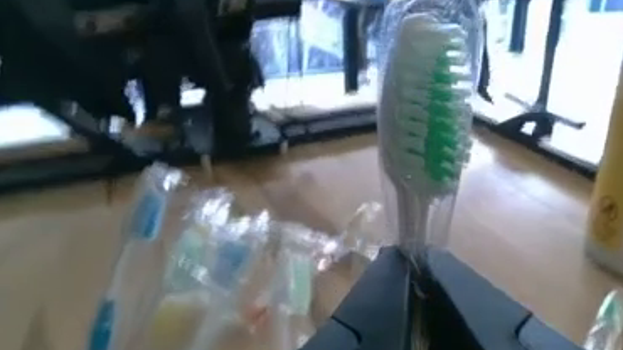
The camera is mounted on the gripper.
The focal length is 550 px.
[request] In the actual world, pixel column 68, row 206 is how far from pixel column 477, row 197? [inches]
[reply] Looks like 18.1in.
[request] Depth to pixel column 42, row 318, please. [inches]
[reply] I'd estimate 18.0in.
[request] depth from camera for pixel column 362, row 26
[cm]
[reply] Depth: 285.2cm.
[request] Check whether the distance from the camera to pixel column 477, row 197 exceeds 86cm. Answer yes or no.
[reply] No.
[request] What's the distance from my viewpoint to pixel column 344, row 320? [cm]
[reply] The depth is 7.3cm.
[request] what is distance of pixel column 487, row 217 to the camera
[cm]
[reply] 57.8cm or so.
